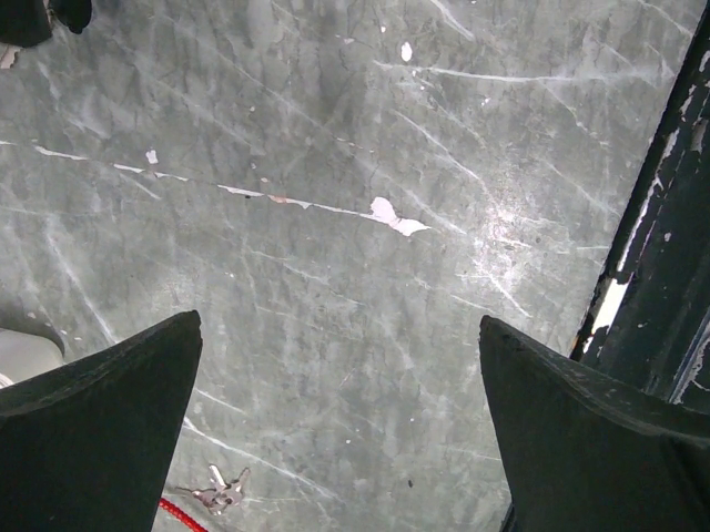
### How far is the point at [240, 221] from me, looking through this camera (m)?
0.265 m

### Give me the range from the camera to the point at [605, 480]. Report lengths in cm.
7.3 cm

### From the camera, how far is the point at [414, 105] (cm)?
24.3 cm

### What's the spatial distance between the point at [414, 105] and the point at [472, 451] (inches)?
8.6 in

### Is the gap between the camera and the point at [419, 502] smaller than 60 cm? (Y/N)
Y

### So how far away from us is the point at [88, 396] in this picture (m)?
0.088 m

